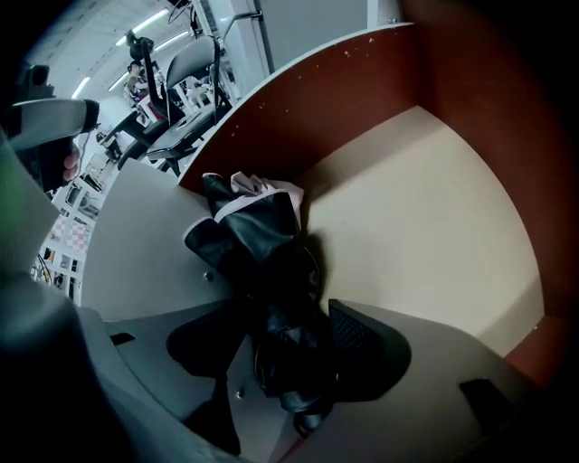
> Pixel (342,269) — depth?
0.116 metres
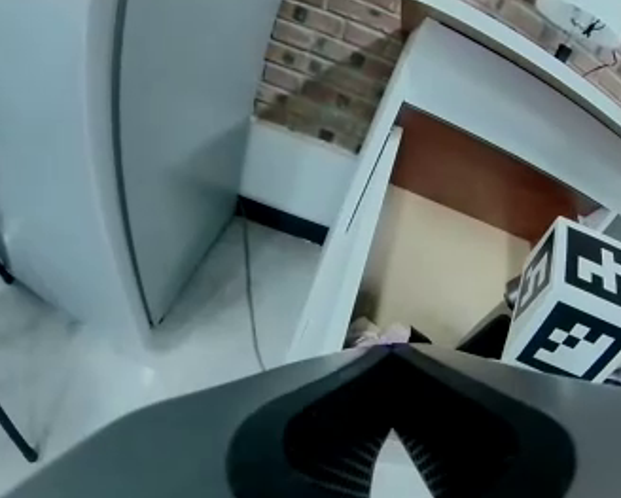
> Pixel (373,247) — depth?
0.331 metres
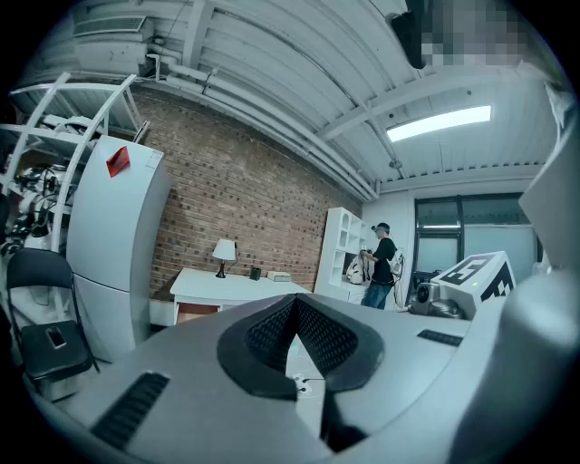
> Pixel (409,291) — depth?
2.109 metres
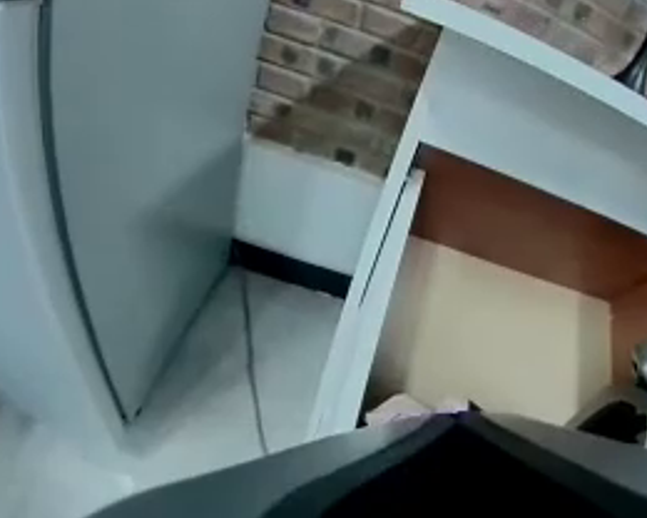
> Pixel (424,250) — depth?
0.371 metres
